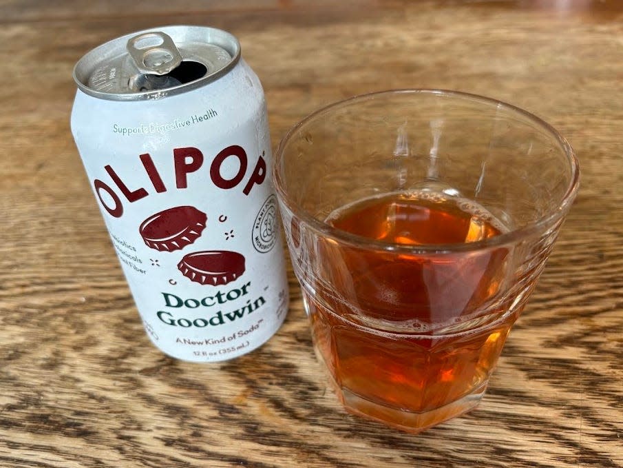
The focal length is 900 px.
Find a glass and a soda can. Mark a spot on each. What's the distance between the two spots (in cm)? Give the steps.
Glass: at (418, 241), depth ≈ 32.8 cm
Soda can: at (186, 186), depth ≈ 29.0 cm
Difference in the image plane ≈ 8.1 cm
Depth difference = 32.8 − 29.0 = 3.8 cm
Straight-line distance = √(difference in the image plane² + depth difference²) = √(8.1² + 3.8²) = 8.9 cm
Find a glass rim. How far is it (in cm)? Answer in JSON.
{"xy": [427, 247], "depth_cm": 26.0}
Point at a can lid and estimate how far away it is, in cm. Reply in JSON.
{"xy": [156, 62], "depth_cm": 29.3}
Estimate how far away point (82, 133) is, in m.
0.29
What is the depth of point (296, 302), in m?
0.36
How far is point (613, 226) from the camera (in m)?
0.38
